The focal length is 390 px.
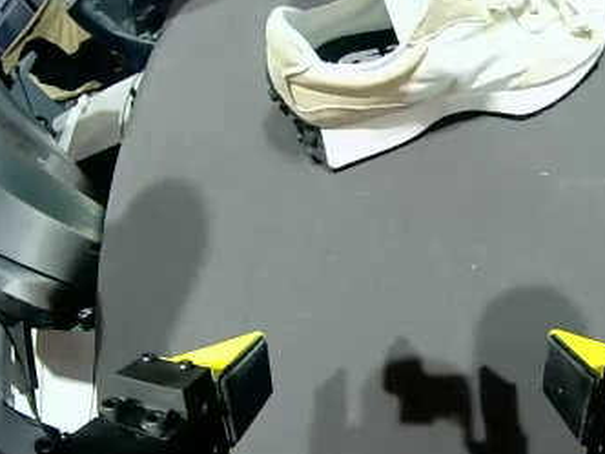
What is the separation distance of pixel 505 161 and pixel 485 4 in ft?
0.377

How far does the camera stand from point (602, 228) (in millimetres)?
204

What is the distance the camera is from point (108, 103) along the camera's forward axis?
0.882 m

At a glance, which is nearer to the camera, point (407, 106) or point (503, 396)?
point (503, 396)

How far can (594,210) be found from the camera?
0.690 feet

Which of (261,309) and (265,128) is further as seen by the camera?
(265,128)

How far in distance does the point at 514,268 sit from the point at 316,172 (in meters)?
0.167

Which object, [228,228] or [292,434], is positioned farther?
[228,228]

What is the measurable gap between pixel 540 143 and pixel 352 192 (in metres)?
0.148

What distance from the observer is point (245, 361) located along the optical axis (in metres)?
0.104

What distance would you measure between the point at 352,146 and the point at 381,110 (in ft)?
0.117

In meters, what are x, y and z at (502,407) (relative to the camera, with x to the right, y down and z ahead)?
(0.115, 0.115, 0.197)

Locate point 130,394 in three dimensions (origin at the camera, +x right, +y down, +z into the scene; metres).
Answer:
(-0.042, 0.038, 0.077)

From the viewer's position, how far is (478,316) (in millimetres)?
222

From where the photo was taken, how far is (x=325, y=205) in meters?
0.292

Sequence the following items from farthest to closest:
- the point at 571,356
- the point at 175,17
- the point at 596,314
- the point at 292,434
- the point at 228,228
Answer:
the point at 175,17, the point at 228,228, the point at 292,434, the point at 596,314, the point at 571,356

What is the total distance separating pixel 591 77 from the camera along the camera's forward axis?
240 mm

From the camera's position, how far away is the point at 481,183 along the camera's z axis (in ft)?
0.822

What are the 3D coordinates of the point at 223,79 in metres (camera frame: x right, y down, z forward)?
(-0.093, -0.155, 0.394)

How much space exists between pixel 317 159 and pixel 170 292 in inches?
6.69

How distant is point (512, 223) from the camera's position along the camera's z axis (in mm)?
232

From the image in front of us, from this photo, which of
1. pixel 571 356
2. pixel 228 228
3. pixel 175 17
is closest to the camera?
pixel 571 356

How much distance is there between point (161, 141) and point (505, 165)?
0.339 meters
